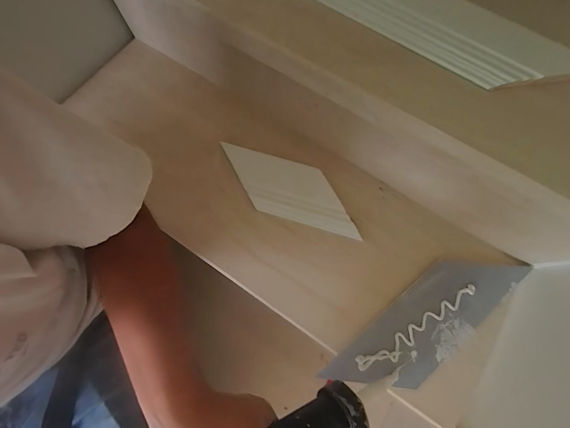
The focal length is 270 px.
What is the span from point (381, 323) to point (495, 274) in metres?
0.194

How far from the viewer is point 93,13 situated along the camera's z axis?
18.38 inches

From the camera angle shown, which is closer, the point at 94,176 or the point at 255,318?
the point at 94,176

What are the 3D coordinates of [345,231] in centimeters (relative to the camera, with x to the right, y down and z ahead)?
(9.8, 2.8, 43.7)

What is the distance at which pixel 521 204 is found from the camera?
1.007ft

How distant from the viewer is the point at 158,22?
427 mm

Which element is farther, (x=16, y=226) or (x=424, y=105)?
(x=424, y=105)

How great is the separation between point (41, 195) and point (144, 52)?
487 millimetres

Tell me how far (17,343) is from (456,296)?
507 mm

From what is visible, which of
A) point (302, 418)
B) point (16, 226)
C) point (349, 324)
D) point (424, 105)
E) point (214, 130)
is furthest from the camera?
point (214, 130)

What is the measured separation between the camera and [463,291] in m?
0.402

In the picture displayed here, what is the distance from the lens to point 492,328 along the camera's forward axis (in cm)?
39.3

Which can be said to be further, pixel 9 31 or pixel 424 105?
pixel 9 31

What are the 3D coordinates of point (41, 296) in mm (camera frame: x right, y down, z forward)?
(-209, 71, 232)

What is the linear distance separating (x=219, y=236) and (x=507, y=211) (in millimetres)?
395

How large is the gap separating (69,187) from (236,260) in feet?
0.860

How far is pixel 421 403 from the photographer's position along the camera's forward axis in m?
0.371

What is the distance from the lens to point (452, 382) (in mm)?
379

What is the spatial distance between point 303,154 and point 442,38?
26.4 centimetres

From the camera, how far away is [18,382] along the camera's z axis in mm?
297

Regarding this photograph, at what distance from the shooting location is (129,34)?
52.2 cm

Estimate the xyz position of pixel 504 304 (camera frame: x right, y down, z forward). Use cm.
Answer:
(33.1, 13.6, 40.7)

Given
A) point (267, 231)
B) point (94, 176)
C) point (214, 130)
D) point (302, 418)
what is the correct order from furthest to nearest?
point (214, 130)
point (267, 231)
point (302, 418)
point (94, 176)
